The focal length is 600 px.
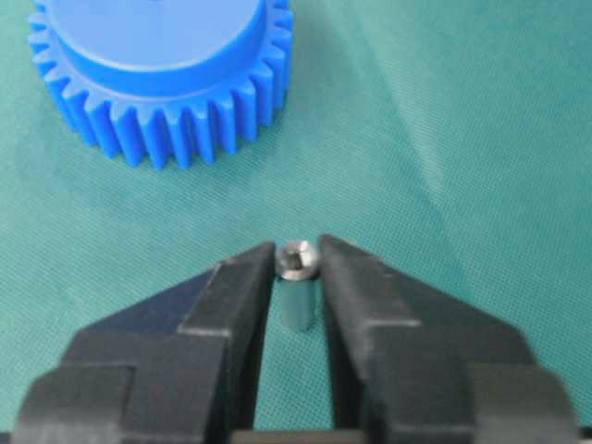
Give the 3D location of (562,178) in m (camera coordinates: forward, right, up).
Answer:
(0.223, 0.100, 0.020)

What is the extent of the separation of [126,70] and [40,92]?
0.065m

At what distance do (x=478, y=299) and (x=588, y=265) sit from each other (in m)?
0.042

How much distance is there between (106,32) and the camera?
0.192 metres

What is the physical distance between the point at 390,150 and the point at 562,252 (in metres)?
0.070

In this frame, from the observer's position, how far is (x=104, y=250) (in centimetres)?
20.4

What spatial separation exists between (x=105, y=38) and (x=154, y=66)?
0.019 meters

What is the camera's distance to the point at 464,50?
24.9 centimetres

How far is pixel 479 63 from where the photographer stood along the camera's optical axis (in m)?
0.246

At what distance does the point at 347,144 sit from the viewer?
0.744 feet

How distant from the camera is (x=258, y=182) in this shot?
0.218m

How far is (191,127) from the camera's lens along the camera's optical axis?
0.682 feet

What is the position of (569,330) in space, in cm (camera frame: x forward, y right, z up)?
(19.5, 9.0, -3.2)

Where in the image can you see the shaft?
(297, 277)

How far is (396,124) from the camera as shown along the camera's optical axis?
0.759 feet
